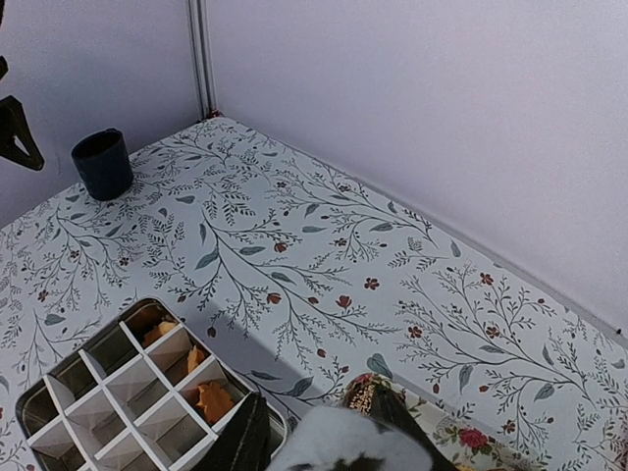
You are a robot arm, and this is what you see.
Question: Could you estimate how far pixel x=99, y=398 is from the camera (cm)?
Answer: 21.0

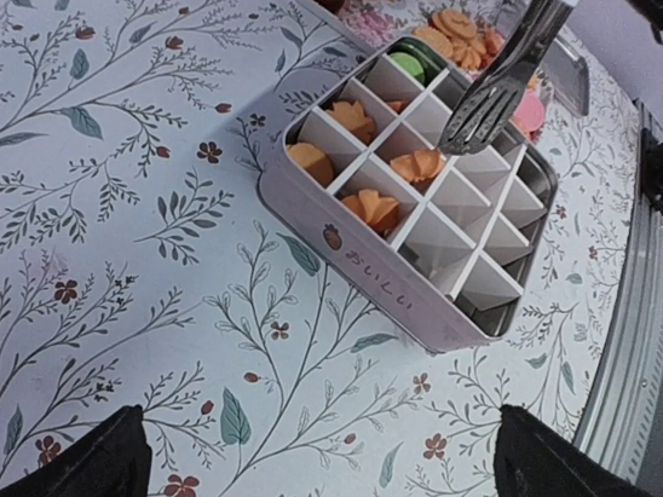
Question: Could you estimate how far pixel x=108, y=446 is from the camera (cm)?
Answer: 7.3

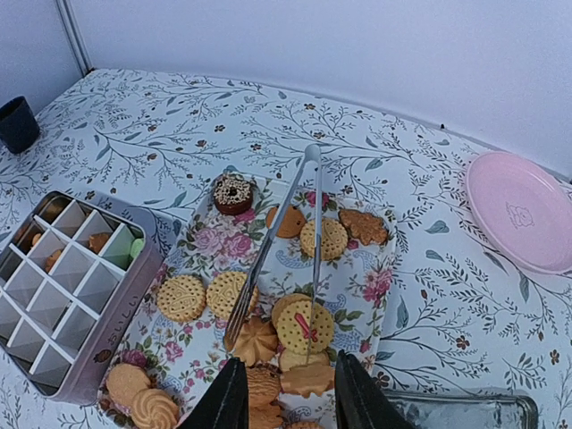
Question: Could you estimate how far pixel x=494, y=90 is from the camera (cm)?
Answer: 37.3

